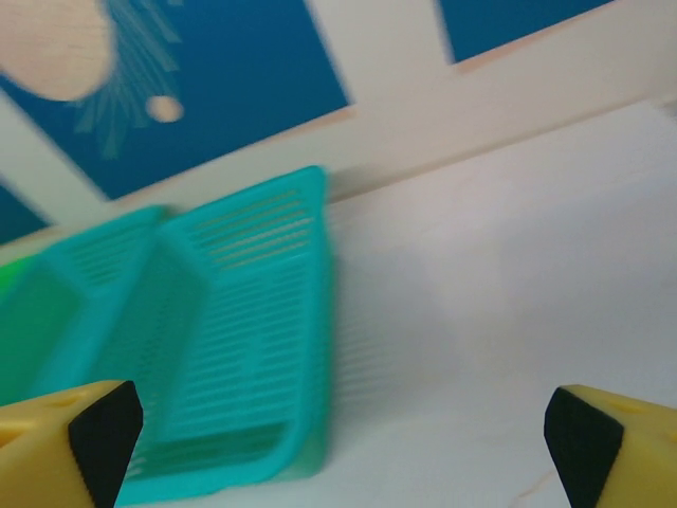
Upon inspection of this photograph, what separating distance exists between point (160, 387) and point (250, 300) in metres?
0.14

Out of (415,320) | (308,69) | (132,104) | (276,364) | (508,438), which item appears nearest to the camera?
(508,438)

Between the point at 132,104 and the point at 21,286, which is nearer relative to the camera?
the point at 132,104

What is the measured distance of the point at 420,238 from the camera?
0.48m

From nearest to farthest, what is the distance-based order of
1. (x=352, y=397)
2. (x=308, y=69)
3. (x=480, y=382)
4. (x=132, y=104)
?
(x=480, y=382), (x=352, y=397), (x=308, y=69), (x=132, y=104)

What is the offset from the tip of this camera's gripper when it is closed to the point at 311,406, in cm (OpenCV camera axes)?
(-1.8, 6.6, 17.7)

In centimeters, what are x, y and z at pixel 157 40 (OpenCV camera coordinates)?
(-20.9, -24.9, 48.0)

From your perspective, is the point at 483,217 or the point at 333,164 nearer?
the point at 483,217

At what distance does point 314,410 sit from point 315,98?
369 millimetres

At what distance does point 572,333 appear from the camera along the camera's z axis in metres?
0.33

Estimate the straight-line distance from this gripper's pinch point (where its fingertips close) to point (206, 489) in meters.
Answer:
0.22

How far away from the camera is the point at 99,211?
666 millimetres

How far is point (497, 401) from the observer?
322 millimetres

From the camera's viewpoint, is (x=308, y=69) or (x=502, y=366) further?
(x=308, y=69)

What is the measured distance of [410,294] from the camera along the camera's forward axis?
432mm

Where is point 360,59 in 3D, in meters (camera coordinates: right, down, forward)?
(0.028, -0.226, 0.483)

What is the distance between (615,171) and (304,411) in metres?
0.40

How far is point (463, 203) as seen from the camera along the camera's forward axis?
49.4 cm

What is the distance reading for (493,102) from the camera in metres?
0.51

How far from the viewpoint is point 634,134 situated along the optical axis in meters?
0.45

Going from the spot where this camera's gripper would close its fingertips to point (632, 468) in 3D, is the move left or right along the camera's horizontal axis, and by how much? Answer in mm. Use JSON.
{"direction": "right", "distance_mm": 47}

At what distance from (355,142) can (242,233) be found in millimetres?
194

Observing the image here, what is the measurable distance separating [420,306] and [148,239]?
1.173 feet

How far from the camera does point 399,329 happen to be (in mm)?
408

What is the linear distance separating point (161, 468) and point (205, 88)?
43.2 cm

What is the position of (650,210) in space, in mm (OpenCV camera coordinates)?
(290, -41, 381)

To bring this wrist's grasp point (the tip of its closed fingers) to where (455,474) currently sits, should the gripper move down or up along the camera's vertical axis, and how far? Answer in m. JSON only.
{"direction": "down", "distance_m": 0.126}
